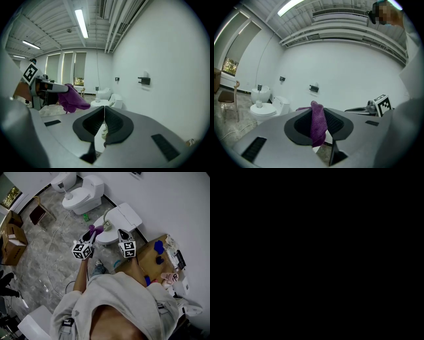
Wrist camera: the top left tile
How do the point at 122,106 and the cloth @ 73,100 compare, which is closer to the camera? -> cloth @ 73,100
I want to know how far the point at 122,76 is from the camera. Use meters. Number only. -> 1.469
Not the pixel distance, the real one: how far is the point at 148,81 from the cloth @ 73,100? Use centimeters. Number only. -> 81.6
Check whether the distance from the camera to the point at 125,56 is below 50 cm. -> nope
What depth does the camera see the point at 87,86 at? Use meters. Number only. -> 2.748
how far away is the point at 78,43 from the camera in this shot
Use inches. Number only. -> 86.0
